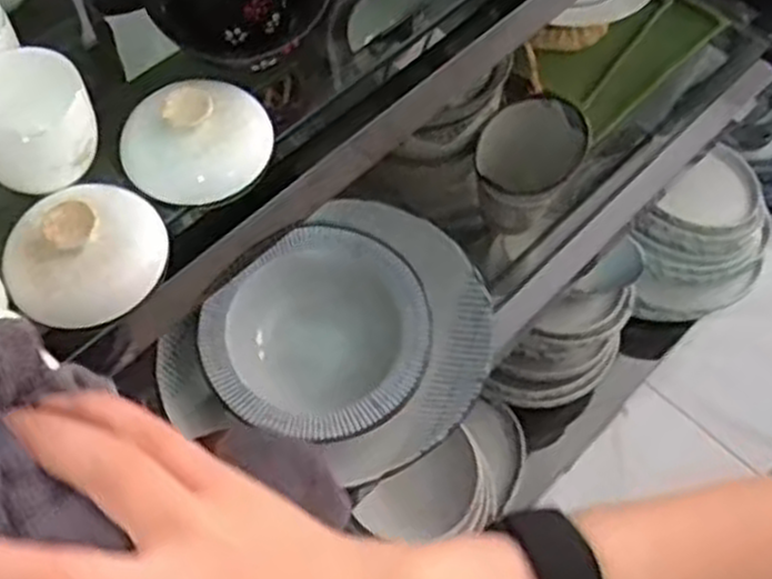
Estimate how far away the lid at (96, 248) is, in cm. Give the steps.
Opposite edges: (2, 256), (169, 256)
Physical span ≈ 9.5 cm
Span in pixels = 169 − 2 = 167 px
Focal length ≈ 860 px
Depth = focal length × physical span ÷ span in pixels = 860 × 9.5 ÷ 167 = 48.9 cm
